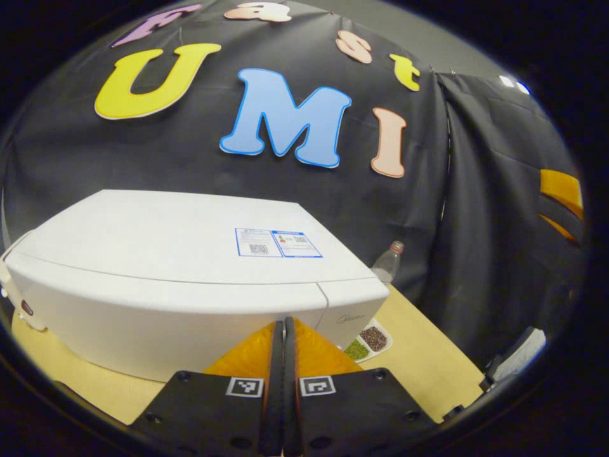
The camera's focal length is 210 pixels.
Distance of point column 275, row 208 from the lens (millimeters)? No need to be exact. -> 335 millimetres
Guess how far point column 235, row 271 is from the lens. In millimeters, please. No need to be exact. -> 151 millimetres
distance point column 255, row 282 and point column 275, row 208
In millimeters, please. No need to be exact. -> 208 millimetres
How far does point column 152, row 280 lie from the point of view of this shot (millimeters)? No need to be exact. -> 110 millimetres
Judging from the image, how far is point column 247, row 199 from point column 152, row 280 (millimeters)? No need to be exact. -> 261 millimetres
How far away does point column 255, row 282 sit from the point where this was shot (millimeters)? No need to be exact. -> 146 millimetres
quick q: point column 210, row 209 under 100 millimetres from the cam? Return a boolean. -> false
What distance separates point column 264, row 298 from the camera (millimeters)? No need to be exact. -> 133 millimetres
